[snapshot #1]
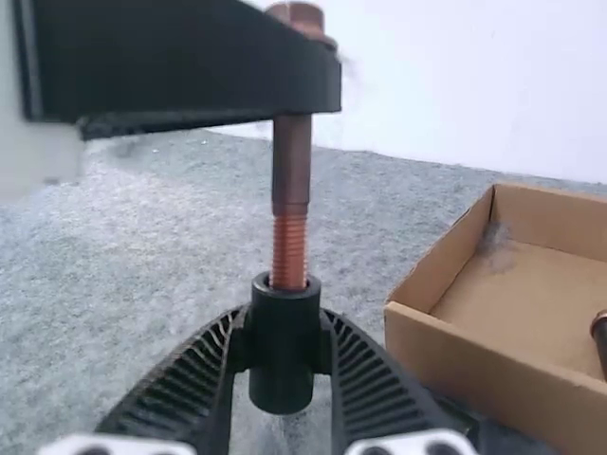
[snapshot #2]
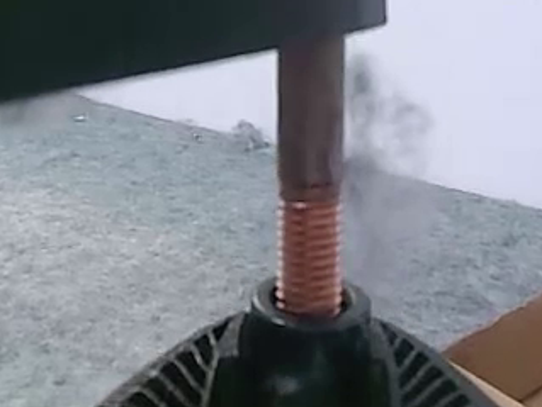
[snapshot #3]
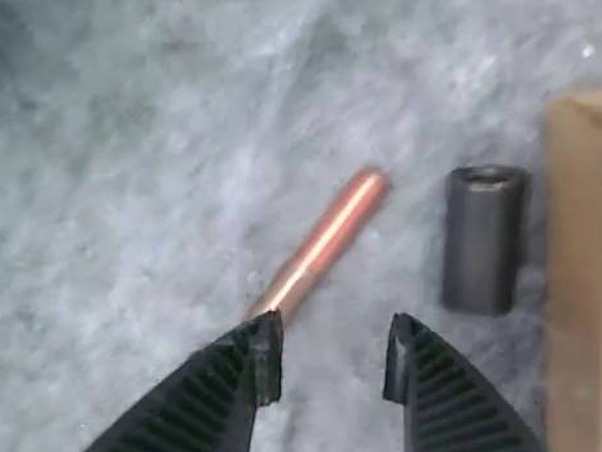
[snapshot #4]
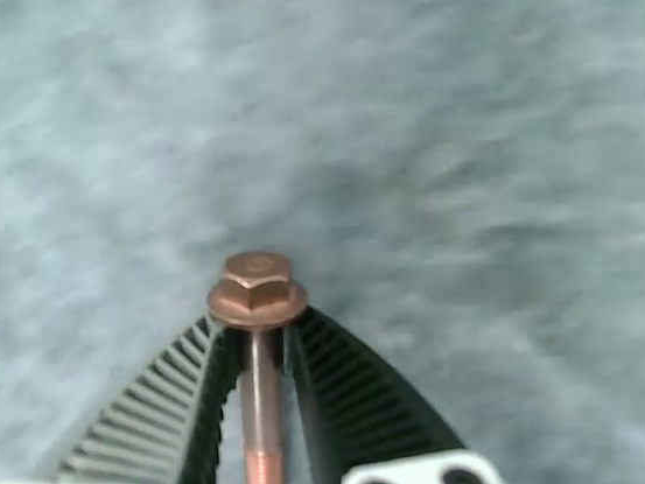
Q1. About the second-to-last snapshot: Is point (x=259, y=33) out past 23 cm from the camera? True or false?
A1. False

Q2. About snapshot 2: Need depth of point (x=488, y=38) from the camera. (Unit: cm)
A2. 45.0 cm

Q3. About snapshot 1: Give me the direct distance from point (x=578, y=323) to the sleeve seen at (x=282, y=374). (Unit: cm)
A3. 18.8 cm

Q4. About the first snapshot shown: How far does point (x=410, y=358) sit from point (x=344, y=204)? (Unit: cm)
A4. 20.9 cm

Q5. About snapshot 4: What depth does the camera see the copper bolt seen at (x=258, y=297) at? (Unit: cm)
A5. 10.7 cm

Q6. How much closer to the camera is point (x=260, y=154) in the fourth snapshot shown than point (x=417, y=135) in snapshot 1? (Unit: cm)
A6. 34.5 cm

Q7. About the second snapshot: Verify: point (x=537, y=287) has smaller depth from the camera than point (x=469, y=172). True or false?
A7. True

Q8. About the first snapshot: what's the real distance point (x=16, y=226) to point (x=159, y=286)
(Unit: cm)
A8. 21.3 cm

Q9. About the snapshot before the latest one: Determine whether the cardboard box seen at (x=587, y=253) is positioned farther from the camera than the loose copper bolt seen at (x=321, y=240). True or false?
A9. False

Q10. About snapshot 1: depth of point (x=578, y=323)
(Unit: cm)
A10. 22.6 cm

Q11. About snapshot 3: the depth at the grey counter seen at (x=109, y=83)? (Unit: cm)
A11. 13.2 cm

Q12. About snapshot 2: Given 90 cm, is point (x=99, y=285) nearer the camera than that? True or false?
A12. True

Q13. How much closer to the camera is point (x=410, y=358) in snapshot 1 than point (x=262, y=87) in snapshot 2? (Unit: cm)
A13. 36.9 cm

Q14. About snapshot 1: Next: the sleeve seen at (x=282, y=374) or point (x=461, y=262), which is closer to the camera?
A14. The sleeve seen at (x=282, y=374)

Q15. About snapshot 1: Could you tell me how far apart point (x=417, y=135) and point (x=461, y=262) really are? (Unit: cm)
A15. 23.1 cm

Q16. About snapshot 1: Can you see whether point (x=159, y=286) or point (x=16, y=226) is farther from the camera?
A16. Point (x=16, y=226)

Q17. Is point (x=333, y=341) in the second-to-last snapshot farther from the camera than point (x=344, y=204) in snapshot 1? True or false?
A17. False

